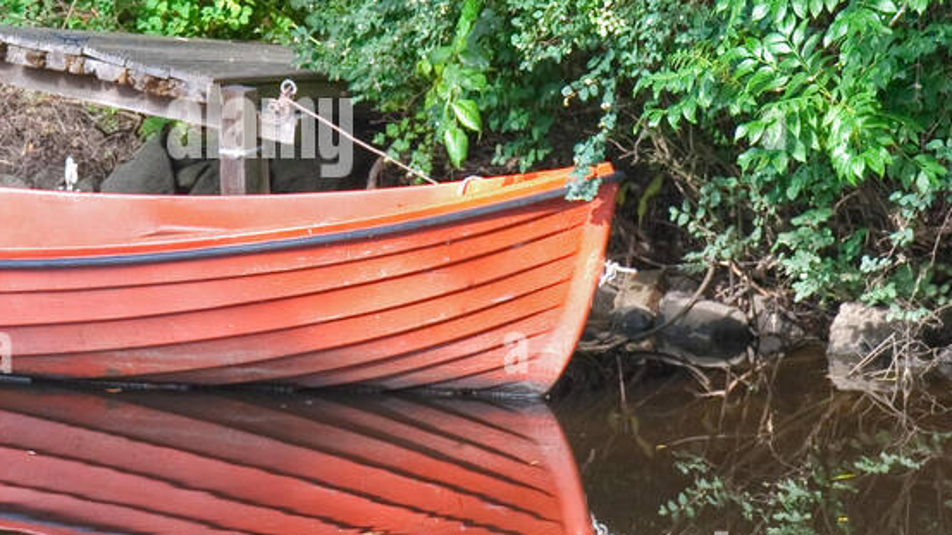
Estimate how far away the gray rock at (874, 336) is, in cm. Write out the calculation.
Edge pixels: (828, 332), (912, 332)
Physical size ≈ 35.1 cm
Apparent size = 912 - 828 = 84 px
Focal length ≈ 2160 px
Depth = focal length · physical size / apparent size = 2160 · 35.1 / 84 = 902.6 cm
